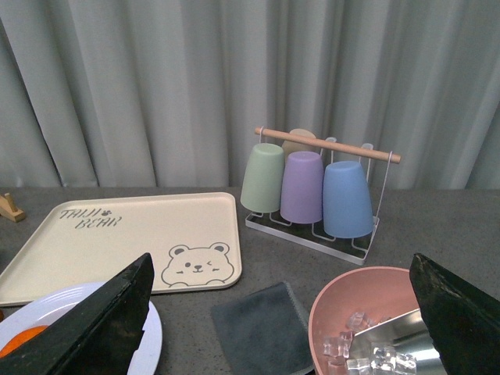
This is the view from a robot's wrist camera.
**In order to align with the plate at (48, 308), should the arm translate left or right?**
left

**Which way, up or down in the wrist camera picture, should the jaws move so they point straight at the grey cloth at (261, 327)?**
down

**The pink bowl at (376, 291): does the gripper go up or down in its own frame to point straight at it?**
down

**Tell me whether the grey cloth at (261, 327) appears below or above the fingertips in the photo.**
Below

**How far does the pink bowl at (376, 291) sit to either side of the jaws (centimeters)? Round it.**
14 to the right

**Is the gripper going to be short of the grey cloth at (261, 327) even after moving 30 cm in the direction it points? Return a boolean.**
False

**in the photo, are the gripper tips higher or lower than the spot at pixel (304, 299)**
Higher

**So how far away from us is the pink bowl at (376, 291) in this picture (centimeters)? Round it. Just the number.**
38

